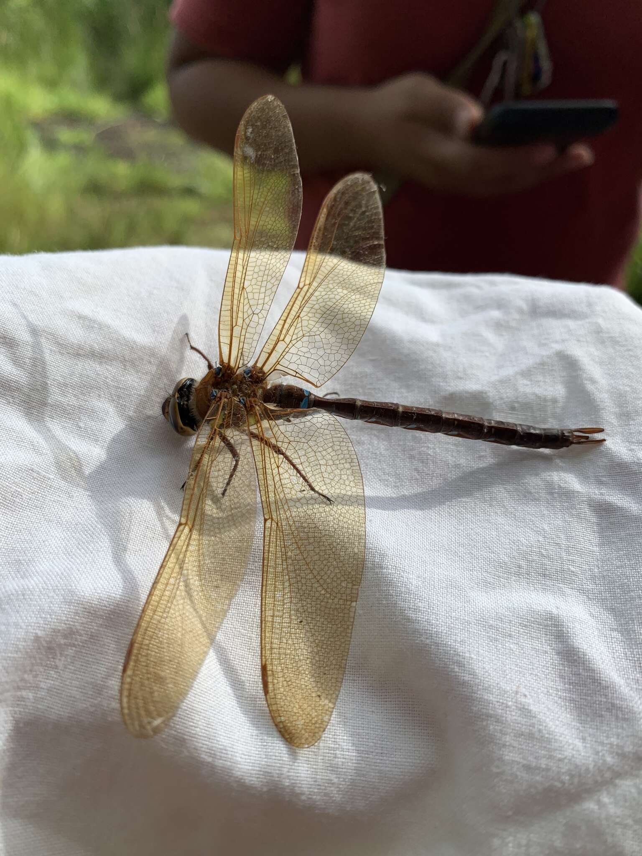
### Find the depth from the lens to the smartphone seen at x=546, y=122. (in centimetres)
60.6 cm.

